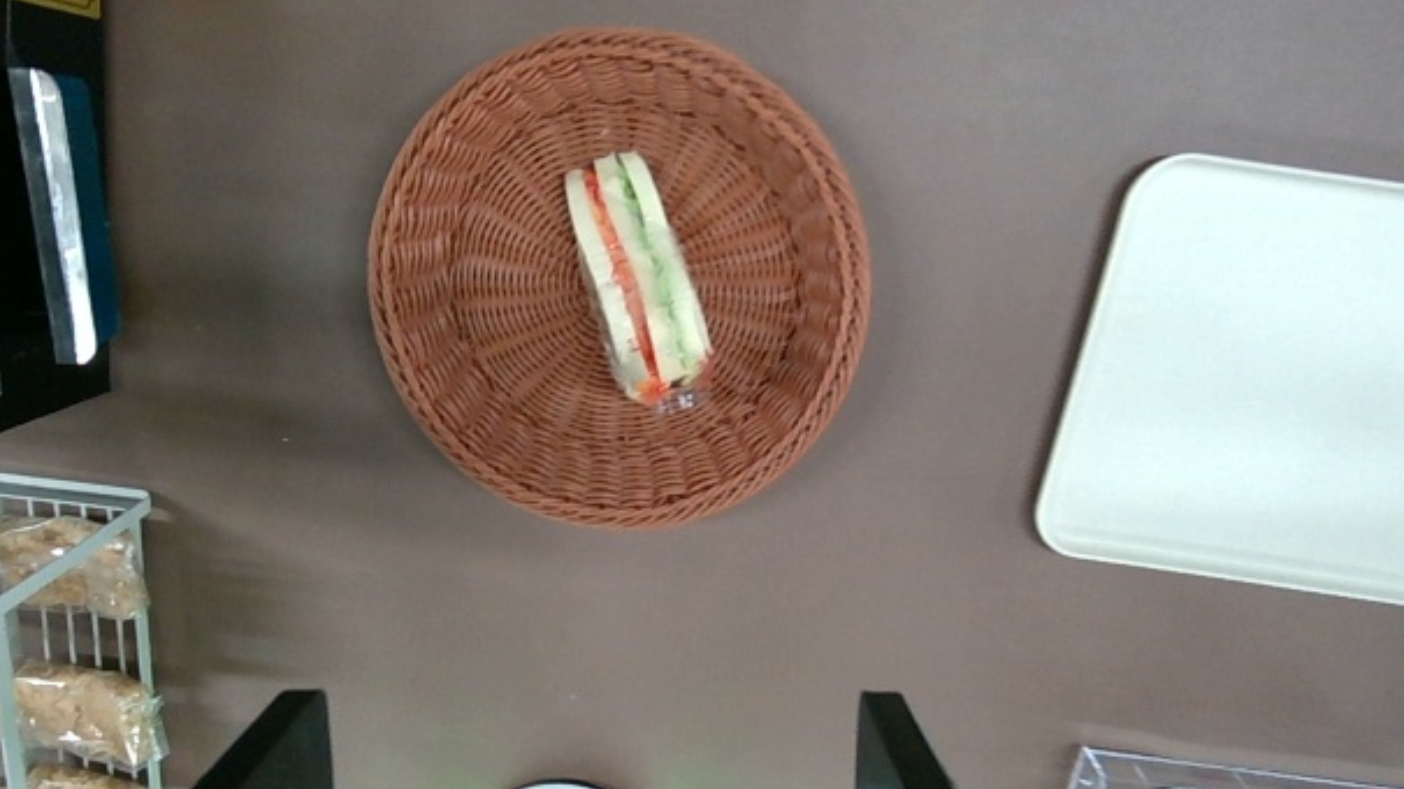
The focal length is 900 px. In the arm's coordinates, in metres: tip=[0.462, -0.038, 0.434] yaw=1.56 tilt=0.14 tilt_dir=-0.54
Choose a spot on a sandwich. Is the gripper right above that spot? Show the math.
Sandwich: pixel (648, 307)
Going straight down, the gripper lands at: (682, 348)
Gap right in the picture ≈ -0.019 m
Gap up in the picture ≈ 0.019 m
Picture right, in the arm's axes = (cos(yaw), sin(yaw)) = (cos(1.56), sin(1.56)) = (0.011, 1.000)
Picture up, in the arm's axes = (-sin(yaw), cos(yaw)) = (-1.000, 0.011)
Move = gap right × picture right + gap up × picture up = -0.019 × (0.011, 1.000) + 0.019 × (-1.000, 0.011) = (-0.019, -0.019) m
New position = tip + move = (0.462, -0.038) + (-0.019, -0.019) = (0.443, -0.057) m
Length of the move = √((-0.019)² + (-0.019)²) = 0.027 m
Lined up (within 0.02 m)? 0.027 ≥ 0.02, so no
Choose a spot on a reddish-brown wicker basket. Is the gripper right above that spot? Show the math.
Reddish-brown wicker basket: pixel (488, 335)
Going straight down, the gripper lands at: (682, 348)
Gap right in the picture ≈ -0.131 m
Gap up in the picture ≈ -0.014 m
Picture right, in the arm's axes = (cos(yaw), sin(yaw)) = (cos(1.56), sin(1.56)) = (0.011, 1.000)
Picture up, in the arm's axes = (-sin(yaw), cos(yaw)) = (-1.000, 0.011)
Move = gap right × picture right + gap up × picture up = -0.131 × (0.011, 1.000) + (-0.014) × (-1.000, 0.011) = (0.013, -0.131) m
New position = tip + move = (0.462, -0.038) + (0.013, -0.131) = (0.475, -0.169) m
Length of the move = √(0.013² + (-0.131)²) = 0.132 m
Lined up (within 0.02 m)? 0.132 ≥ 0.02, so no
